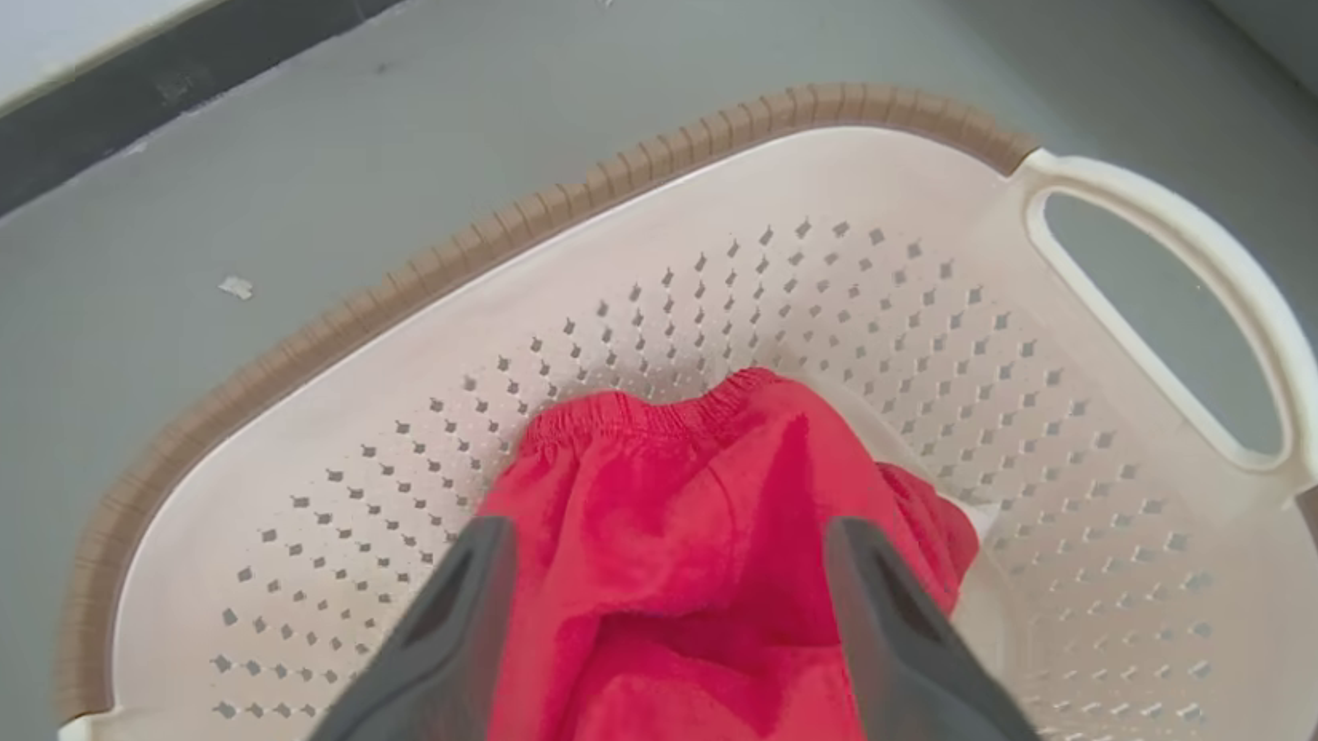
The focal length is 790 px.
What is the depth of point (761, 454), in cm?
24.6
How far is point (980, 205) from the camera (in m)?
0.23
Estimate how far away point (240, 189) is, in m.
0.41
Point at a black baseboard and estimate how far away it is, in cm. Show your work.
Location: (74, 122)
Endpoints: (159, 28), (200, 105)
Span in pixels = sqrt((200 - 159)^2 + (105 - 28)^2) = 87 px
Real span: about 4.2 cm
Depth = focal length * real span / span in pixels = 790 * 4.2 / 87 = 38.1 cm
